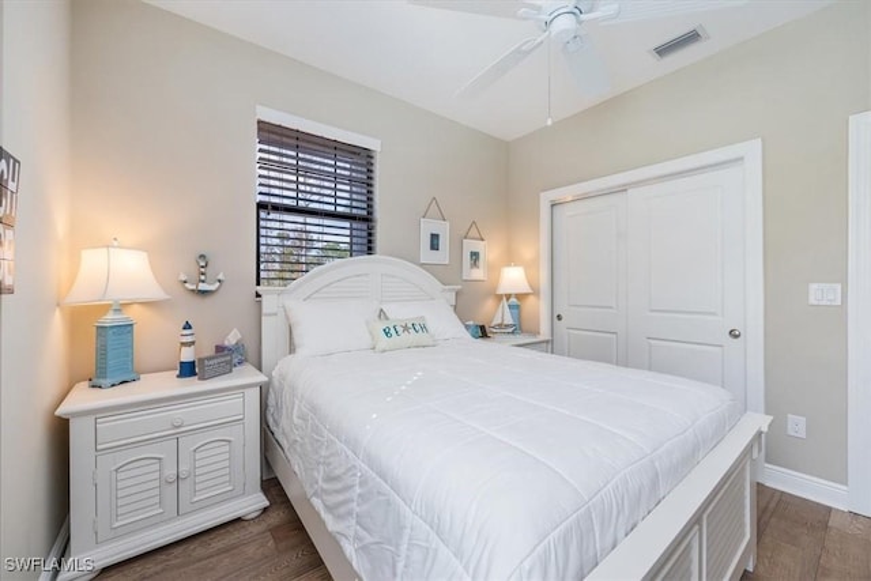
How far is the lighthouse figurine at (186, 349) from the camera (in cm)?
188.8
